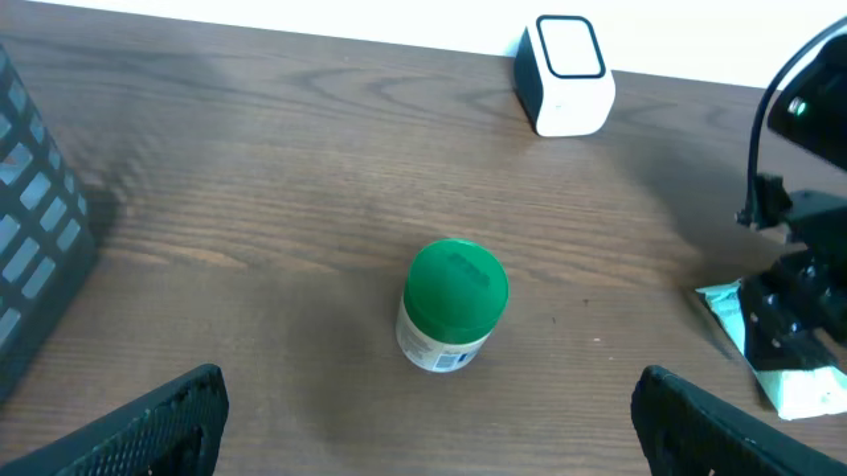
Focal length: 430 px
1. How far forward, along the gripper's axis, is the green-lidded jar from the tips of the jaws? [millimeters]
around 150 millimeters
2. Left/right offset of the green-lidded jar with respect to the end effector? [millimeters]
right 17 millimeters
